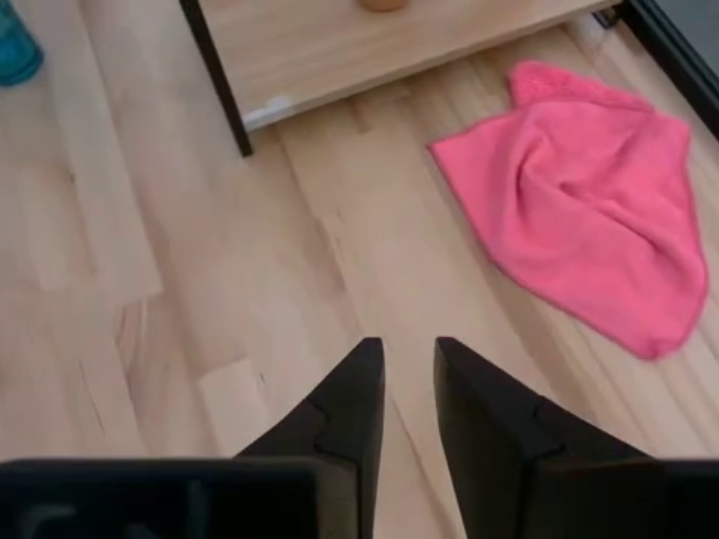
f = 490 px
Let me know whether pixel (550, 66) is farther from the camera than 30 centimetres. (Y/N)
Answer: Y
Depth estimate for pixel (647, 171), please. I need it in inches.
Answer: 17.2 inches
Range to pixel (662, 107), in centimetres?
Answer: 47.3 centimetres
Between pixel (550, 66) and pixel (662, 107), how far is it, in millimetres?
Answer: 122 millimetres
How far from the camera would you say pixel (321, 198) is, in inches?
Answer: 17.2 inches
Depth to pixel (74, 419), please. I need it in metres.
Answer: 0.367 metres
